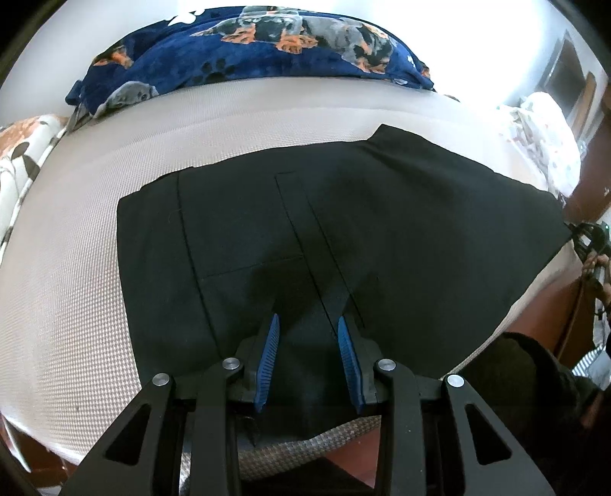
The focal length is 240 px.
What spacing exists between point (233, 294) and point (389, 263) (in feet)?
0.31

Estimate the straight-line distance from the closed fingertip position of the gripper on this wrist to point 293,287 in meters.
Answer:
0.02

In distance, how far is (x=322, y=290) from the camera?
12.5 cm

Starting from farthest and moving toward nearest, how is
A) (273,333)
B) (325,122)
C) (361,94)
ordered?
(361,94)
(325,122)
(273,333)

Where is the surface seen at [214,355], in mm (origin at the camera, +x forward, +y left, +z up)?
(99, 44, -46)

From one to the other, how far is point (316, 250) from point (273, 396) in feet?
0.27

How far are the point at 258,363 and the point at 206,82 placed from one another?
44.8cm

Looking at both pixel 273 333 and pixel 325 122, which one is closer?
pixel 273 333

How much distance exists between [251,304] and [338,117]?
0.900ft

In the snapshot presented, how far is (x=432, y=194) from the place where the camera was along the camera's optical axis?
7.15 inches

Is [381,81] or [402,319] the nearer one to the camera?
[402,319]

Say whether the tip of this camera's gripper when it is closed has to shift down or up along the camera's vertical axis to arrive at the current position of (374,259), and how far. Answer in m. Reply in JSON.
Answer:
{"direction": "up", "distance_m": 0.034}

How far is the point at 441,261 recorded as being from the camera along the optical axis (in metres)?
0.15

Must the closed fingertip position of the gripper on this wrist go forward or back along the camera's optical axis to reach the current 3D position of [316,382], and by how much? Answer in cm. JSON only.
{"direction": "back", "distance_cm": 2.9}

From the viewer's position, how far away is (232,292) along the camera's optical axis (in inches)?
4.54

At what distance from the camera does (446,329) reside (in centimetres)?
12.5

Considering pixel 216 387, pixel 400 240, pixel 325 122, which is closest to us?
pixel 216 387

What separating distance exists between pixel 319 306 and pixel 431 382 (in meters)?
0.07

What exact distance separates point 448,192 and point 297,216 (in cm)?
15.2

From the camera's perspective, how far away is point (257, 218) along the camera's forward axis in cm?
13.7

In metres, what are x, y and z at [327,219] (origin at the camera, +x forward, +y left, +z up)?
(0.147, -0.014, 0.025)

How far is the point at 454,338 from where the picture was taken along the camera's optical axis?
0.402ft

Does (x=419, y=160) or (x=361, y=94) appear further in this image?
(x=361, y=94)

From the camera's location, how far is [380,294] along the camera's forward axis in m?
0.13

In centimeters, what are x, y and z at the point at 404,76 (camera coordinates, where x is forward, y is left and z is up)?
(42.7, -25.3, 46.5)

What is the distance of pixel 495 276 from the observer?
150 mm

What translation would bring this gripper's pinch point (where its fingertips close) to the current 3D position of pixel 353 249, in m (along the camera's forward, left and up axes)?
(0.010, -0.029, 0.040)
